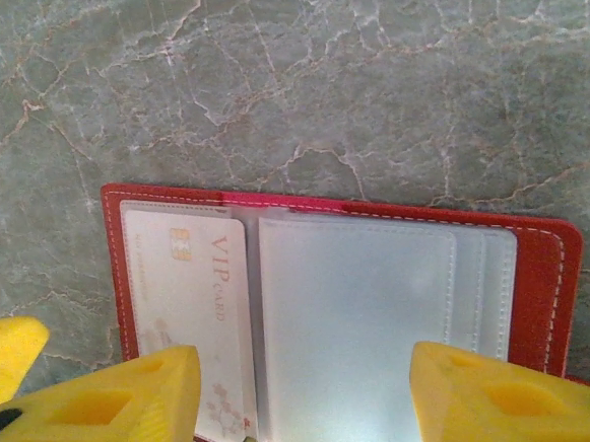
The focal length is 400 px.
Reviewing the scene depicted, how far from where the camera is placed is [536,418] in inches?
2.34

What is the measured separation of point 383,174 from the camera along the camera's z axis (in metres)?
0.110

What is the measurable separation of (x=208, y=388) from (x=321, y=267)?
72 millimetres

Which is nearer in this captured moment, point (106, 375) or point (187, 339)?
point (106, 375)

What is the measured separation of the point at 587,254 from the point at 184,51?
0.129 m

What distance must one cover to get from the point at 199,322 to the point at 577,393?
0.114 m

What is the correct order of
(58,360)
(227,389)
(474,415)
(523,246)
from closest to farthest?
(474,415) < (523,246) < (227,389) < (58,360)

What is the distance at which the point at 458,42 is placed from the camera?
93 mm

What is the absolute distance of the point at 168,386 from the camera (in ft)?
0.249

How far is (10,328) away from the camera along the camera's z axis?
14.5cm

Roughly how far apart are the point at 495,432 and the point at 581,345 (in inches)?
2.29

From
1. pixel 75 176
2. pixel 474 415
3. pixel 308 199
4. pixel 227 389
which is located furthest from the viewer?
pixel 75 176

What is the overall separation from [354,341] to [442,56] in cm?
8.3

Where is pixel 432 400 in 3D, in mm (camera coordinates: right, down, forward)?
(28, 37, 81)

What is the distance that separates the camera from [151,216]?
14.5 centimetres

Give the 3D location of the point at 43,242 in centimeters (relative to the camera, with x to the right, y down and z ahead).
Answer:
(-12.3, 1.1, 19.5)

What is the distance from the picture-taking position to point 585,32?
8.2cm

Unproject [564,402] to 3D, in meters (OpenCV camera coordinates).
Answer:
(0.043, 0.029, 0.063)

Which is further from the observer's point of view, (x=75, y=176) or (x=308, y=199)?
(x=75, y=176)

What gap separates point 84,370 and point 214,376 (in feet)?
0.322

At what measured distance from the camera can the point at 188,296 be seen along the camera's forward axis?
0.144 m

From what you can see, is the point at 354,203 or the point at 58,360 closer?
the point at 354,203

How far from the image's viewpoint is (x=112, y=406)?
73mm
